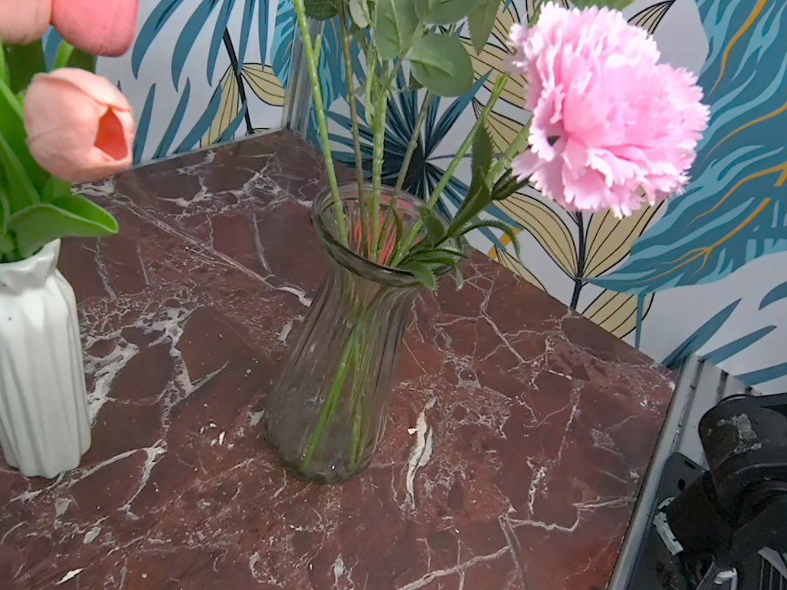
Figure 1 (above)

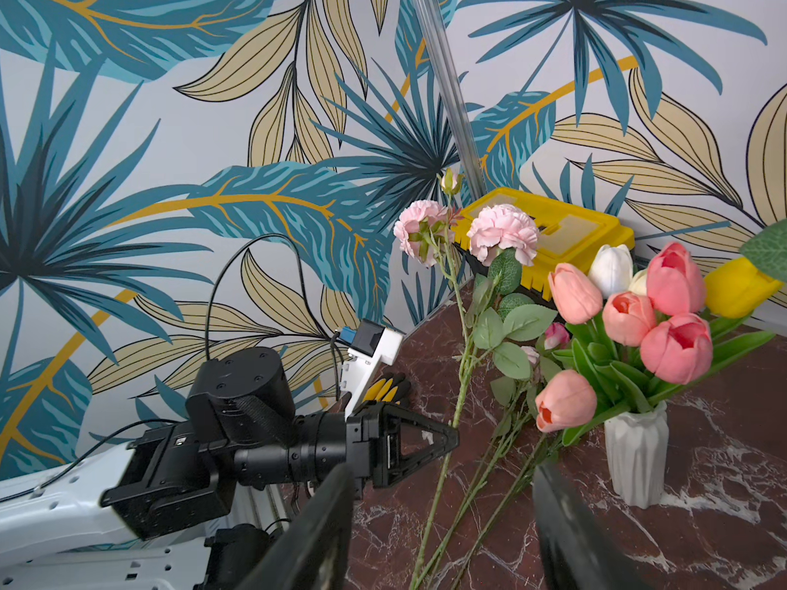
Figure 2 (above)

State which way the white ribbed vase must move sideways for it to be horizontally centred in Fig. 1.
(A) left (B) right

B

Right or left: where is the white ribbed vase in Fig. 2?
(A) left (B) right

B

